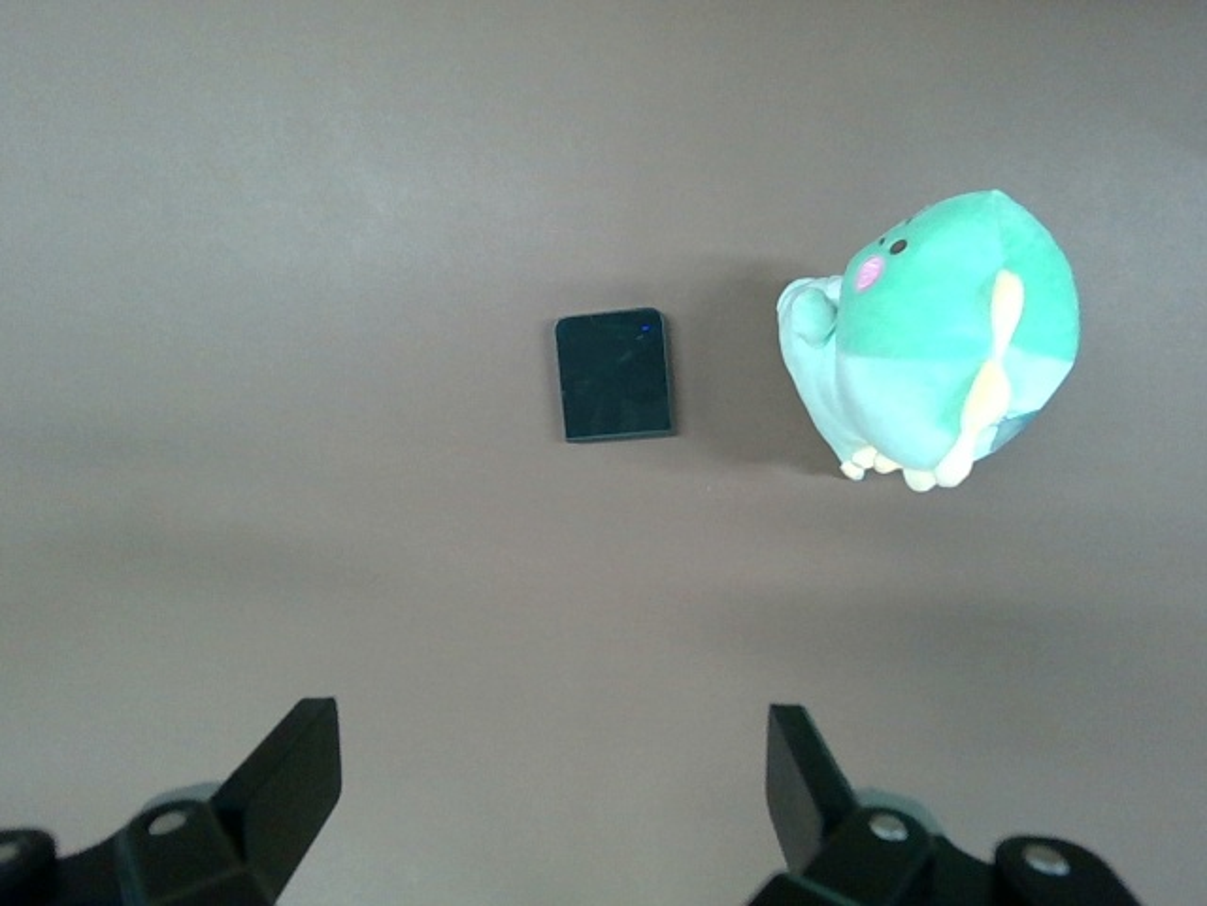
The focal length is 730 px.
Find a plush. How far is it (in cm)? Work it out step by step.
Position in the image: (925, 357)
Edge pixels: (882, 236), (998, 446)
Size in pixels = sqrt((998 - 882)^2 + (446 - 236)^2) = 240 px
True size: about 10.8 cm
Distance = focal length * true size / size in pixels = 730 * 10.8 / 240 = 32.9 cm
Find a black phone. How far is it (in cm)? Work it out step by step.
Position in the image: (613, 359)
Edge pixels: (609, 313), (621, 439)
Size in pixels = sqrt((621 - 609)^2 + (439 - 313)^2) = 127 px
True size: about 8.3 cm
Distance = focal length * true size / size in pixels = 730 * 8.3 / 127 = 47.7 cm
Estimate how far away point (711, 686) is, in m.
0.530
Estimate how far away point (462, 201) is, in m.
0.482
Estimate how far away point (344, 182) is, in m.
0.485
